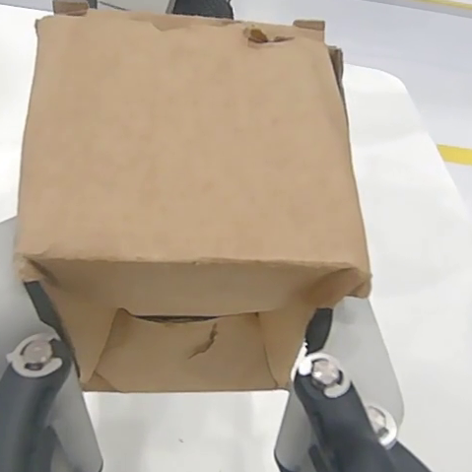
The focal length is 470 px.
[request] Set the gripper width for the brown carton at (x=191, y=221): how wide is it?
1: 1.9 inches
2: 2.8 inches
3: 1.3 inches
4: 4.2 inches
[reply] 2
[request] How long is the brown carton at (x=191, y=221) from one end to the other?
1: 4.1 inches
2: 1.1 inches
3: 7.9 inches
4: 2.2 inches
[reply] 1
[request] What's the camera's distance to the brown carton at (x=191, y=221)?
1: 10.9 inches
2: 5.3 inches
3: 7.6 inches
4: 3.7 inches
[reply] 4
